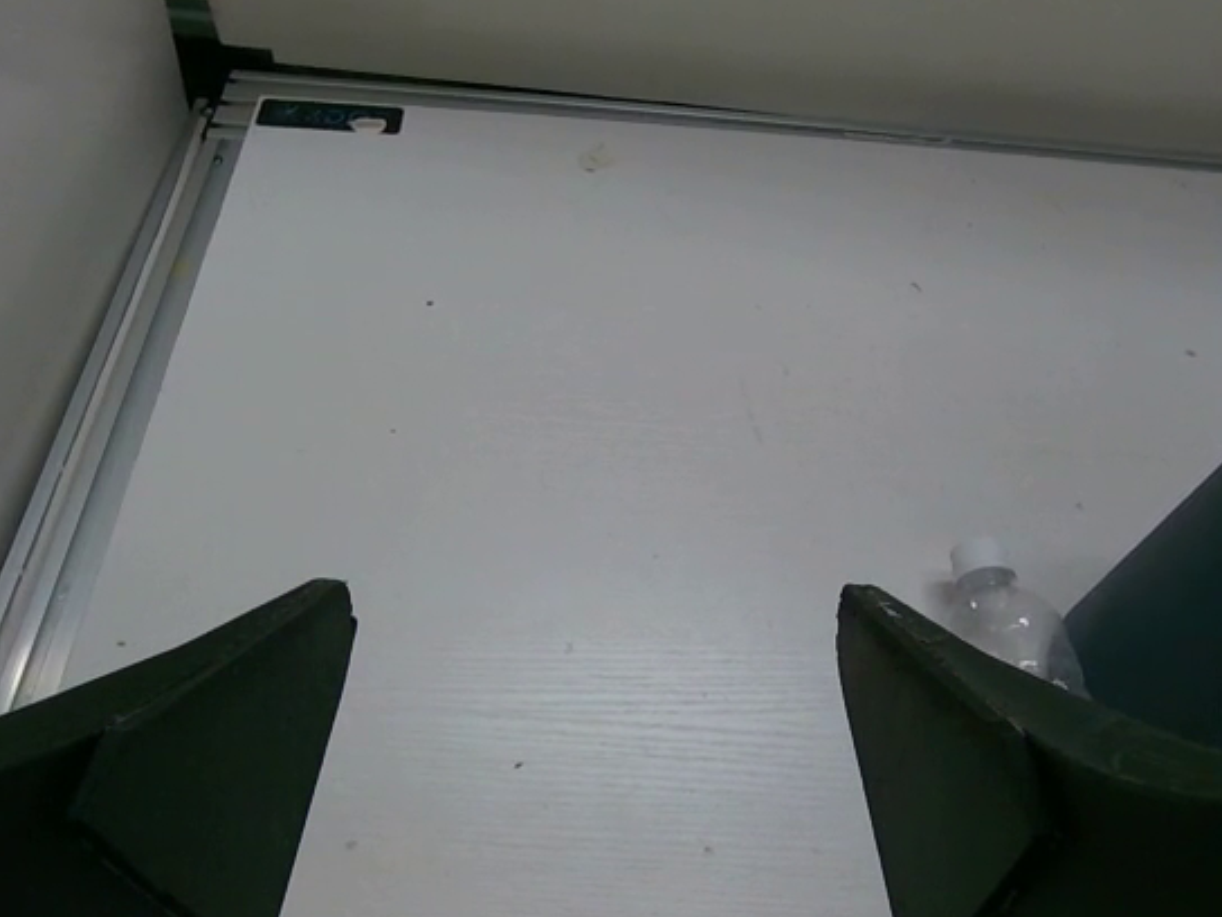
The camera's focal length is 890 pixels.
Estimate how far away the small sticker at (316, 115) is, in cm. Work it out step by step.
True span ≈ 10.9 cm
Edge pixels: (259, 112), (401, 121)
Span in pixels = √((401 - 259)² + (121 - 112)²) = 142 px
Depth = focal length · true span / span in pixels = 890 · 10.9 / 142 = 68.3 cm
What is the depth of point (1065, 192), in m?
0.723
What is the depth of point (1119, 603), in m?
0.434
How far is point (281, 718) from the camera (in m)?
0.123
